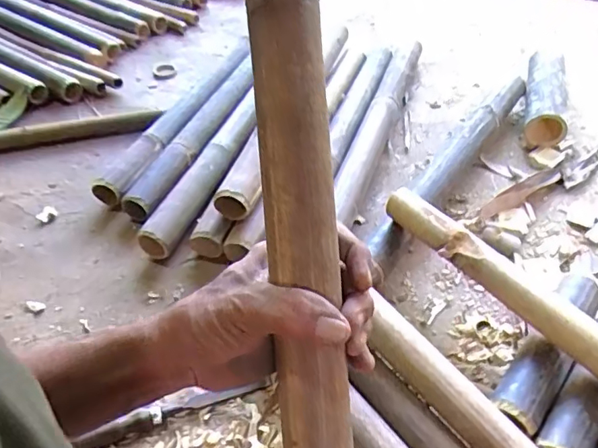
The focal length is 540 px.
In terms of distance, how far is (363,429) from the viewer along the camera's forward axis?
1.817ft

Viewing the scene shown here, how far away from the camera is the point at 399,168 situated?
3.132 feet

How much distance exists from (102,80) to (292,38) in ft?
3.041

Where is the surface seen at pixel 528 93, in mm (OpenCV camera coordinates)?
(439, -250, 1032)

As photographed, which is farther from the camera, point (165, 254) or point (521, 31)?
point (521, 31)

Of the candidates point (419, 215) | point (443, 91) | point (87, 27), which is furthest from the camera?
point (87, 27)

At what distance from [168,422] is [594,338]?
19.16 inches

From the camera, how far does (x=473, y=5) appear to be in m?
1.416

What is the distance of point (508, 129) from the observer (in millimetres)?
1024

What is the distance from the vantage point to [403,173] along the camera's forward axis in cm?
94.4

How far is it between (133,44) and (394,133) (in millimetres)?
691

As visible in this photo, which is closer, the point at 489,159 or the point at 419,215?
the point at 419,215

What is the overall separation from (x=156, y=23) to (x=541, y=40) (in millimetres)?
913

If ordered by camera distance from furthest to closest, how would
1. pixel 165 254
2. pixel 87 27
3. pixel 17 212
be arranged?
pixel 87 27 → pixel 17 212 → pixel 165 254

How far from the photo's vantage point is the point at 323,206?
0.324 metres

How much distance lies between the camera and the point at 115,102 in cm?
115.2

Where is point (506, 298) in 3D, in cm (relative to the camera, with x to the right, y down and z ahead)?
(24.7, 8.9, 63.8)

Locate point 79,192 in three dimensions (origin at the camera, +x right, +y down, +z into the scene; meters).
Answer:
(-0.378, -0.054, 0.919)

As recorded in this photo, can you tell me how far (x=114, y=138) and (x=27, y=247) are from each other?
0.921 ft

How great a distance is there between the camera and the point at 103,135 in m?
1.031

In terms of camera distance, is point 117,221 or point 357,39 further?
point 357,39

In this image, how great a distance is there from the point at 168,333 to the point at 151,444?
1.136 feet

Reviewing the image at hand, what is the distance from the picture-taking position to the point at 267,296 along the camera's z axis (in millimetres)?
312
